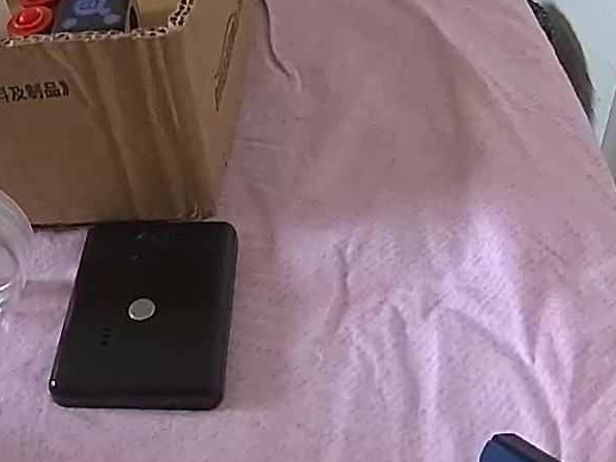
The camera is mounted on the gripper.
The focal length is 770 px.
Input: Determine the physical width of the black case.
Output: 51 millimeters
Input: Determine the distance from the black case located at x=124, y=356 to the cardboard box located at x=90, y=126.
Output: 70 millimeters
